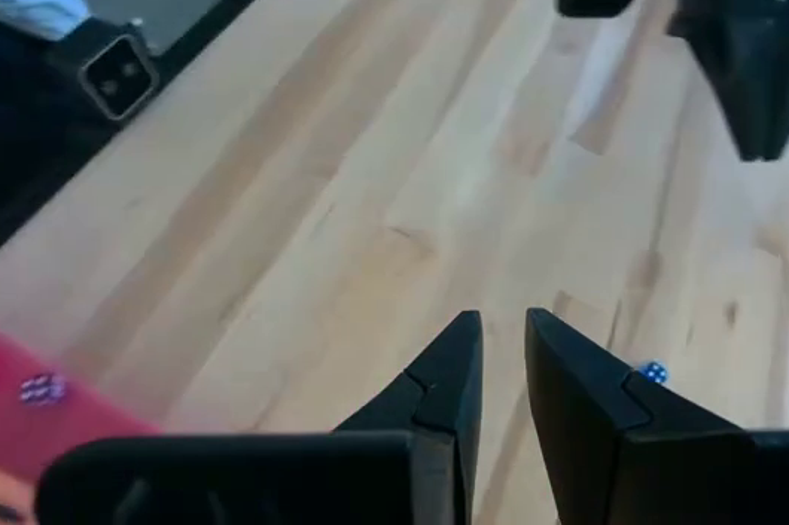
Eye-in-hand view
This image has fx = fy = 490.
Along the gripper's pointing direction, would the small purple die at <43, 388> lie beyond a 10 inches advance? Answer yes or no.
no
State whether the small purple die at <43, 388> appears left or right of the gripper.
left
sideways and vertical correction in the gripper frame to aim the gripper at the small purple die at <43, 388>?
9.3 inches to the left / 4.0 inches down
